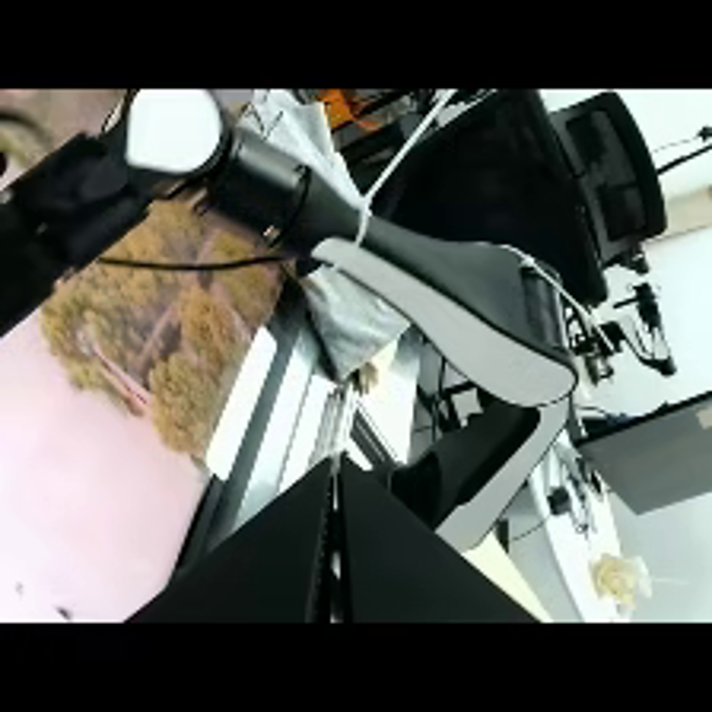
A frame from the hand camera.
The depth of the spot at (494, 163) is 1.55 metres.
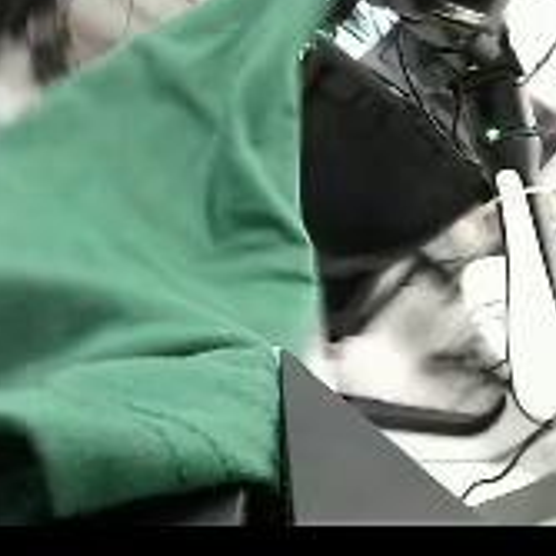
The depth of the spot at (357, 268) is 1.75 metres.
